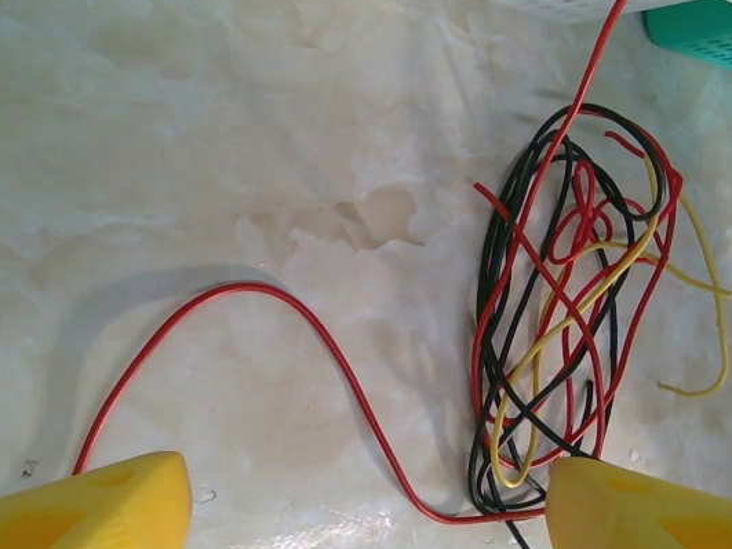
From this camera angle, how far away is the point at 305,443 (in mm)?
209

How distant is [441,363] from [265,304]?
0.286 ft

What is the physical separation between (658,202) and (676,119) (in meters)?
0.152

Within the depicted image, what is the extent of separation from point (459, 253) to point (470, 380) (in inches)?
2.33

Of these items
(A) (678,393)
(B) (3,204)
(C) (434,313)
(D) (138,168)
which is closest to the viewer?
(B) (3,204)

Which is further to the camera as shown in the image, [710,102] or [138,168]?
[710,102]

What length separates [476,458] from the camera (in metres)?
0.243

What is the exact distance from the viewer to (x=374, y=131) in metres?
0.235

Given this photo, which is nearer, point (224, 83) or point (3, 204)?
point (3, 204)

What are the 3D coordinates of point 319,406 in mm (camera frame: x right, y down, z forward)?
(-18, 52, 213)

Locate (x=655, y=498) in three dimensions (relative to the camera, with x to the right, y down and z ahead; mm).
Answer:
(40, 31, 74)

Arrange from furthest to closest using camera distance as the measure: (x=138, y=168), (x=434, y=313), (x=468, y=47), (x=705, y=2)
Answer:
(x=705, y=2) → (x=468, y=47) → (x=434, y=313) → (x=138, y=168)

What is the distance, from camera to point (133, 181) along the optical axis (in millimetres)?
184

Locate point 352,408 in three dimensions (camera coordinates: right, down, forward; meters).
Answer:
(-0.006, 0.055, 0.220)

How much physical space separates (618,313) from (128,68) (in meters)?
0.274

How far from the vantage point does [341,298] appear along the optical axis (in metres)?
0.221

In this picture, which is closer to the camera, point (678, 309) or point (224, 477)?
point (224, 477)

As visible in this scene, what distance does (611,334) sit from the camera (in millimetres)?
304

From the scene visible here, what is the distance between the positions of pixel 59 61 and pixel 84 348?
0.094 meters

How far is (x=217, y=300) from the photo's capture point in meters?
0.196

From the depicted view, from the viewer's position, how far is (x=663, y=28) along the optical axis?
330mm

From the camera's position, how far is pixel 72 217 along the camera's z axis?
0.572 feet

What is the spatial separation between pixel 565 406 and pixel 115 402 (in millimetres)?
218
